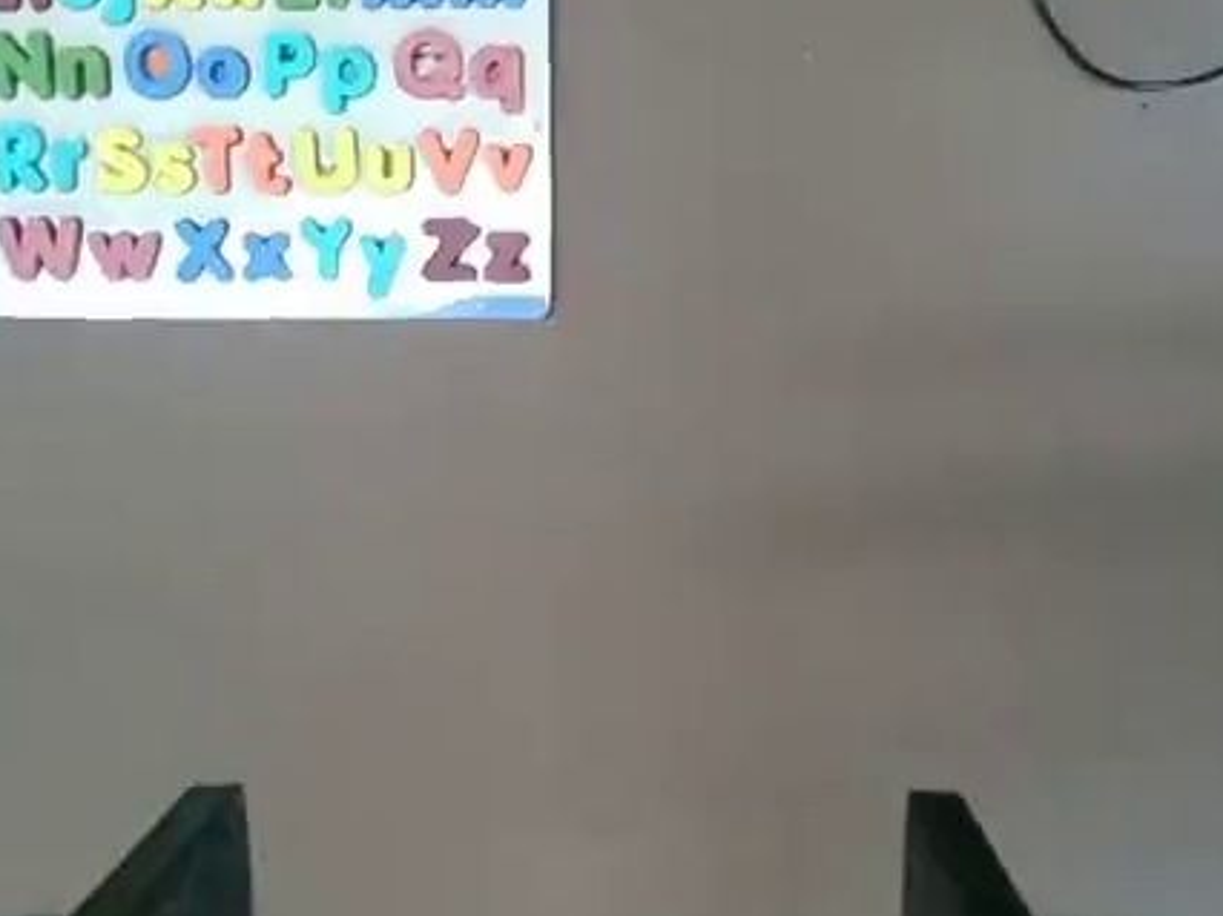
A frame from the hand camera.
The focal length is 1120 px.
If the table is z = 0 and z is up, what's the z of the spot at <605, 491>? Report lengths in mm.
0 mm.
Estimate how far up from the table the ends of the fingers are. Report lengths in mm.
442 mm.
